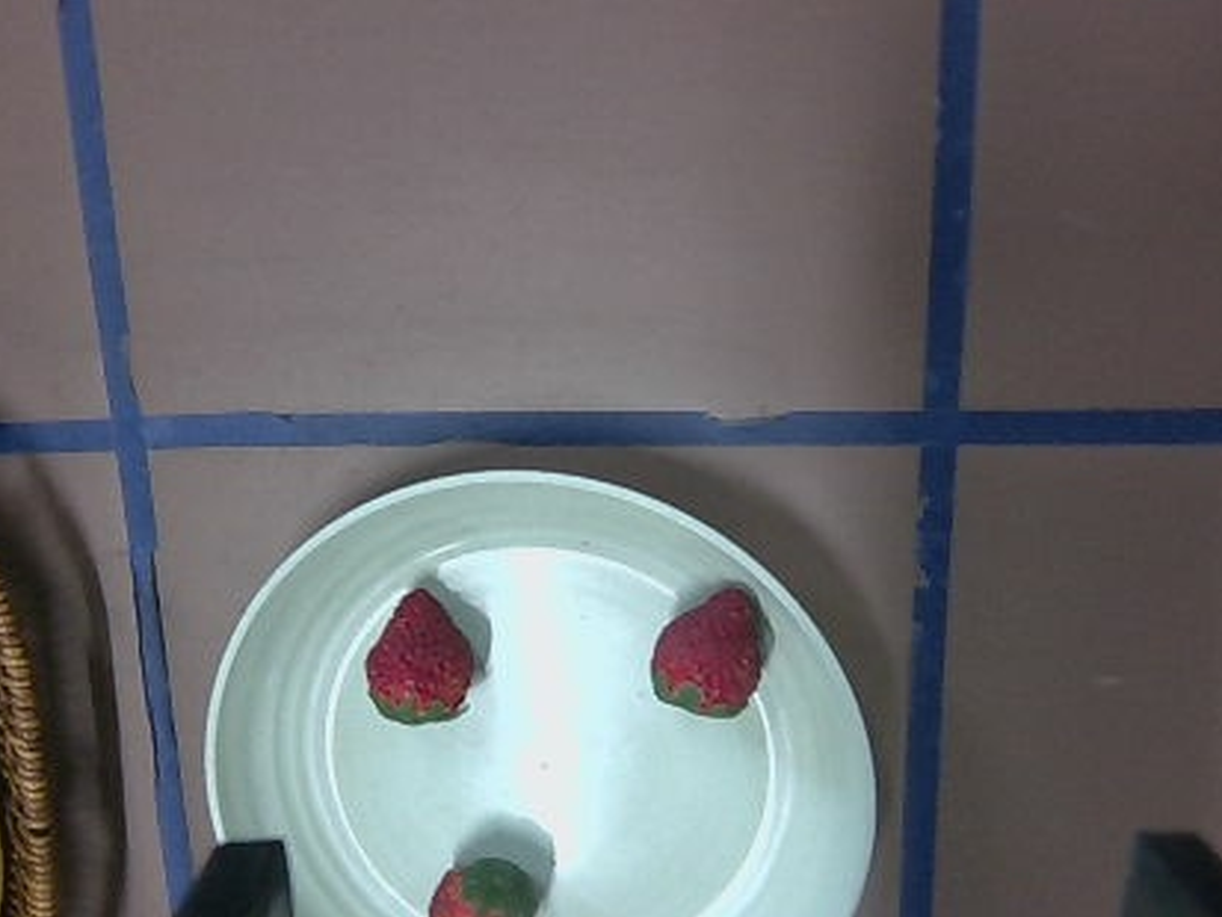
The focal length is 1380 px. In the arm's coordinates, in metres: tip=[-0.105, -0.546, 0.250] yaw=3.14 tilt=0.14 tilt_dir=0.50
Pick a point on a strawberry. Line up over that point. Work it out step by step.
Strawberry: pixel (418, 667)
Spot straight below the gripper: (762, 449)
Offset right in the image ≈ -0.095 m
Offset up in the image ≈ -0.057 m
Image right, in the arm's axes = (cos(yaw), sin(yaw)) = (cos(3.14), sin(3.14)) = (-1.000, 0.002)
Image up, in the arm's axes = (-sin(yaw), cos(yaw)) = (-0.002, -1.000)
Move = offset right · image right + offset up · image up = -0.095 · (-1.000, 0.002) + (-0.057) · (-0.002, -1.000) = (0.095, 0.057) m
New position = tip + move = (-0.105, -0.546) + (0.095, 0.057) = (-0.010, -0.489) m
Distance to move = √(0.095² + 0.057²) = 0.111 m
Lined up to begin with (within 0.02 m)? 0.111 ≥ 0.02, so no
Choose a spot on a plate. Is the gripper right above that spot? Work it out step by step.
Plate: pixel (708, 838)
Spot straight below the gripper: (762, 449)
Offset right in the image ≈ -0.015 m
Offset up in the image ≈ -0.117 m
Image right, in the arm's axes = (cos(yaw), sin(yaw)) = (cos(3.14), sin(3.14)) = (-1.000, 0.002)
Image up, in the arm's axes = (-sin(yaw), cos(yaw)) = (-0.002, -1.000)
Move = offset right · image right + offset up · image up = -0.015 · (-1.000, 0.002) + (-0.117) · (-0.002, -1.000) = (0.015, 0.117) m
New position = tip + move = (-0.105, -0.546) + (0.015, 0.117) = (-0.090, -0.429) m
Distance to move = √(0.015² + 0.117²) = 0.118 m
Lined up (within 0.02 m)? 0.118 ≥ 0.02, so no
